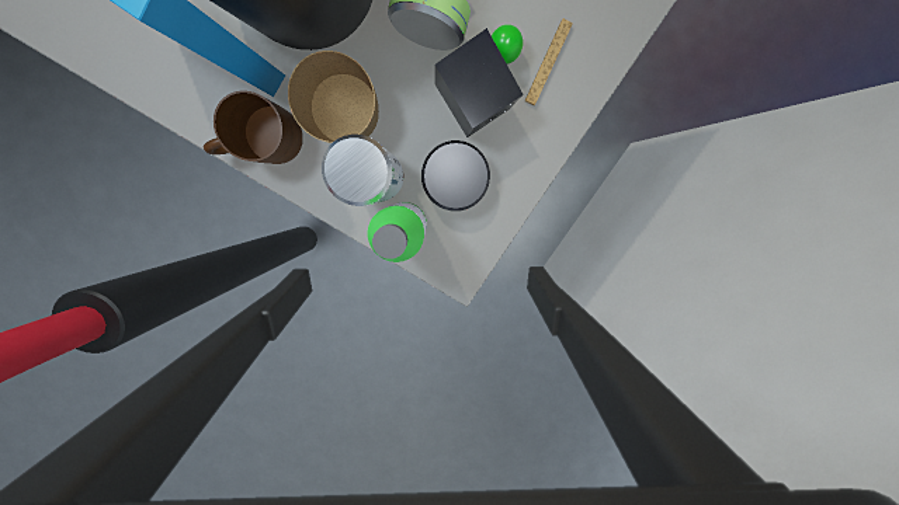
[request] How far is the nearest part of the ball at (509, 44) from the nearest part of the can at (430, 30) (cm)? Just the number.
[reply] 3.1
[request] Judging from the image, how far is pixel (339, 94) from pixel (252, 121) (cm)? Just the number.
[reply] 11.3
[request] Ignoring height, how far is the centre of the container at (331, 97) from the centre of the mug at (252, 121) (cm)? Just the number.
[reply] 9.5
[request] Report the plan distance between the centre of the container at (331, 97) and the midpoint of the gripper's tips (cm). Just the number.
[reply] 16.9
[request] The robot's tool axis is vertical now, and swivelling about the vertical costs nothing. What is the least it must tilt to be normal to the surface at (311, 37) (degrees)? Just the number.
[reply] 83
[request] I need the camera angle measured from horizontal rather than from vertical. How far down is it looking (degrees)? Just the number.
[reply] 78
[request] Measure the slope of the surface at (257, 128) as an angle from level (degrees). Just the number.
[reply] 0
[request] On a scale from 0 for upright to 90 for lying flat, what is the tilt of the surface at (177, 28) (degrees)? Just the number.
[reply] 0
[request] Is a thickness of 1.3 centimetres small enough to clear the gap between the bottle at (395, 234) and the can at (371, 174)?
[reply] no
